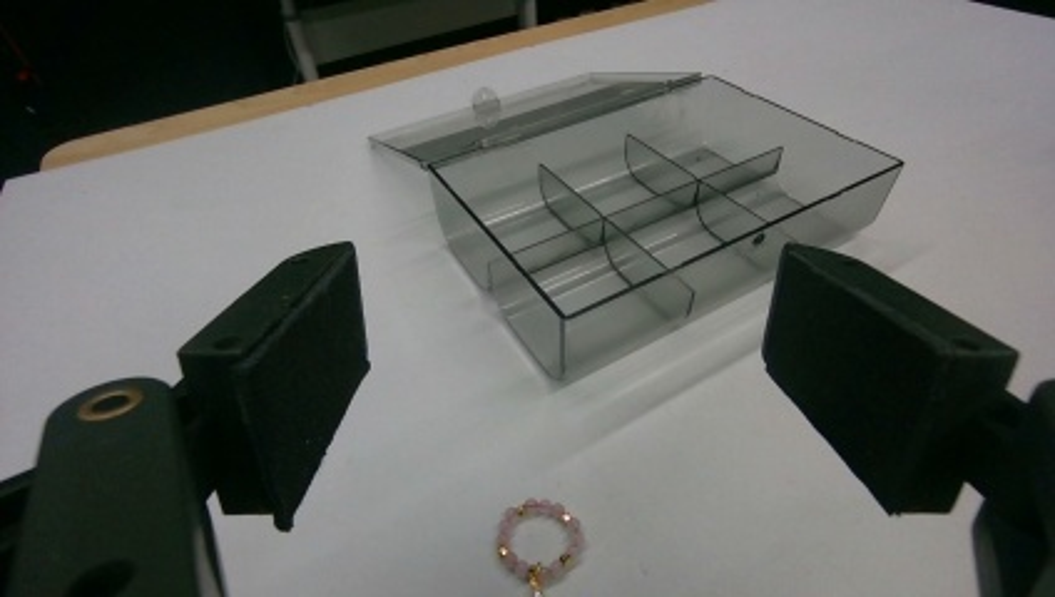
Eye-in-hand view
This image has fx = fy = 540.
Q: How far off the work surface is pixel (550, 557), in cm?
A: About 0.0cm.
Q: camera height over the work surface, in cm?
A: About 17.7cm.
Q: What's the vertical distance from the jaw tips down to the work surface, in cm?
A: About 10.6cm.
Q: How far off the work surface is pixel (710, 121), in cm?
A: About 2.1cm.
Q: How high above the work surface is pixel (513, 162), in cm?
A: About 3.1cm.
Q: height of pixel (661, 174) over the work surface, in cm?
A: About 1.7cm.
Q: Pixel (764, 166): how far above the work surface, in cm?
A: About 1.9cm.
